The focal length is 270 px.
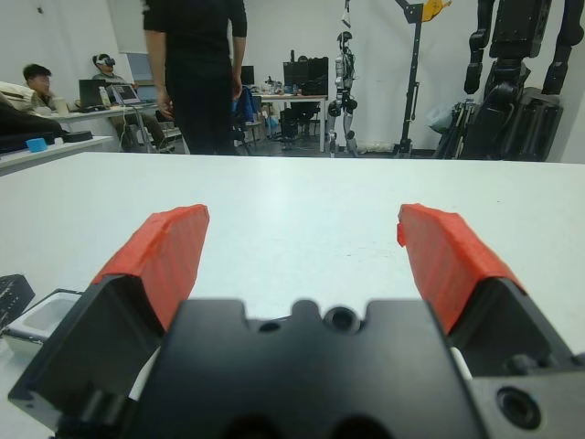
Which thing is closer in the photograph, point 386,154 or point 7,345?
point 7,345

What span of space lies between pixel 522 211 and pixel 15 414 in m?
0.545

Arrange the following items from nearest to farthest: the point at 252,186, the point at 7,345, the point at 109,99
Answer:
the point at 7,345, the point at 252,186, the point at 109,99

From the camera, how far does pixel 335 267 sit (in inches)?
10.59

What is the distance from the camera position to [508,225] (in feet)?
1.134

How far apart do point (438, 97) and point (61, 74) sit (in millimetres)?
3659

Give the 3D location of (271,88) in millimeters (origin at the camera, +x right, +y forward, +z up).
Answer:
(-335, 3007, 1640)

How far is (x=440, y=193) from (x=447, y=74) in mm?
2696

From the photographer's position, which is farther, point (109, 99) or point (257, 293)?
point (109, 99)

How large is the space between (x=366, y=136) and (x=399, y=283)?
2.895 m

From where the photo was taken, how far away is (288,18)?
2.885 m

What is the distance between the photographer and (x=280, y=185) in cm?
51.6

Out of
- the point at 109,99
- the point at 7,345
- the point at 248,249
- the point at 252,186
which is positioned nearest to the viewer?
the point at 7,345

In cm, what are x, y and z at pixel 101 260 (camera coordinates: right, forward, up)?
(-21.5, 29.2, -2.5)

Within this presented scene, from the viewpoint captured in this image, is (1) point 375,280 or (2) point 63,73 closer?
(1) point 375,280

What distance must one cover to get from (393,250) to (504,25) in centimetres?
163.9

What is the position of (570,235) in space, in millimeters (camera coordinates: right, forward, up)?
(319, 317, 2)

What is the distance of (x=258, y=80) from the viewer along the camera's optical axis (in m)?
3.241

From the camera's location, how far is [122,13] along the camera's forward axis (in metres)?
2.939

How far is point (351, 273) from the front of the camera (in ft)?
0.848

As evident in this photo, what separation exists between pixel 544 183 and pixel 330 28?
312.7 cm

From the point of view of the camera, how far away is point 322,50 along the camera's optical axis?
2.937 meters

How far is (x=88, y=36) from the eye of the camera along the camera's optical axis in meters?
2.726
